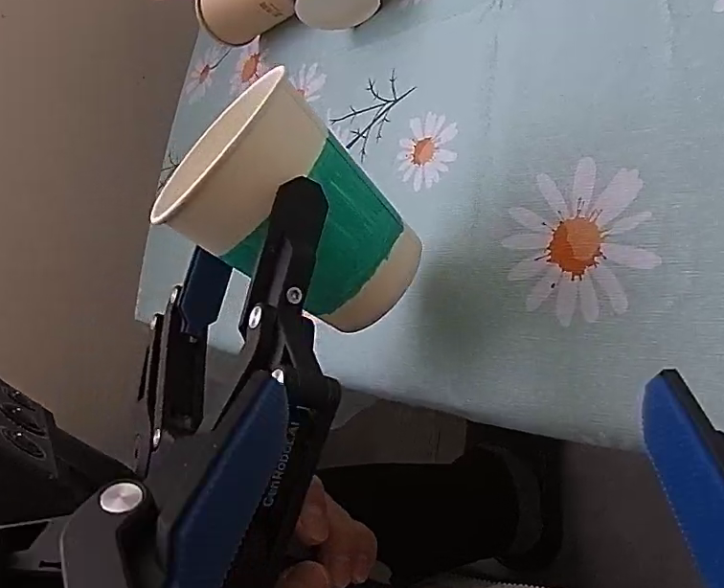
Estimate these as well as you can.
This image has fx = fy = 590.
what depth is the spot at pixel (309, 239) at 0.19 meters
Tell me the distance from the viewpoint to the spot at pixel (417, 430). 0.79 meters
Guess how far the spot at pixel (45, 40) is from the lens. 0.70 meters
nearer the camera? the spot at pixel (570, 58) or the spot at pixel (452, 434) The spot at pixel (570, 58)
